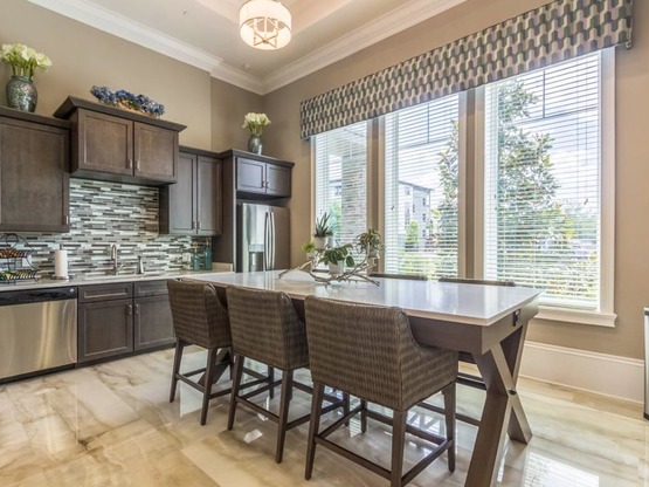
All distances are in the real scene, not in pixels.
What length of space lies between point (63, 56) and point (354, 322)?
159 inches

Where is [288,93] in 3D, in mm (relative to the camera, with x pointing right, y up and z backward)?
(-522, 2125, -5121)

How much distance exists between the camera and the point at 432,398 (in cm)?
278

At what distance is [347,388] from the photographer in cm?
165

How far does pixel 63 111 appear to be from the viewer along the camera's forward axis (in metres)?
3.30

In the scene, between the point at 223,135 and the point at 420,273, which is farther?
the point at 223,135

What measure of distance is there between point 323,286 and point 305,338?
404 mm

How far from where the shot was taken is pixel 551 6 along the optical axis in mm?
2919

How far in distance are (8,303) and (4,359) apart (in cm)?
45

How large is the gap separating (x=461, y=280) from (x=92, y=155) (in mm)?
3401

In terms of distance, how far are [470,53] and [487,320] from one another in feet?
9.55

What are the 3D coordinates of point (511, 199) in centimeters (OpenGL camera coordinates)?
(165, 39, -331)

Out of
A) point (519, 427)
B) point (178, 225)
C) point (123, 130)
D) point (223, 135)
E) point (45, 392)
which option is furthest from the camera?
point (223, 135)

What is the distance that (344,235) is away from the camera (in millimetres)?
4546

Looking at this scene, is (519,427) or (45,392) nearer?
(519,427)

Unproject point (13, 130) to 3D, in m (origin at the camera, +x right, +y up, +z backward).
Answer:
(-2.66, 0.96, -2.97)

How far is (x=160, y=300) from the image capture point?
3.78 metres

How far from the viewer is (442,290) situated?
2.16 metres

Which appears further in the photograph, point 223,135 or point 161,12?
point 223,135

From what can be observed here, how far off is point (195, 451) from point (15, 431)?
1.18 meters

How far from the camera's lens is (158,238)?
14.1 ft

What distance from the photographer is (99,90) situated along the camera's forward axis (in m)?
3.41

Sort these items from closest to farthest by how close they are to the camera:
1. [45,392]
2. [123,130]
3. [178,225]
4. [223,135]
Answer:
[45,392] < [123,130] < [178,225] < [223,135]
